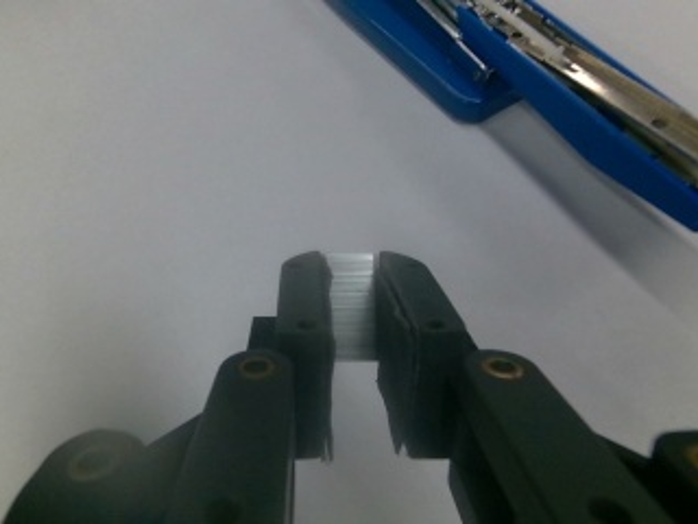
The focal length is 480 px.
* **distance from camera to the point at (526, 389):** 7 cm.
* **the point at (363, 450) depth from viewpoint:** 14 cm.
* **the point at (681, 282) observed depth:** 17 cm.
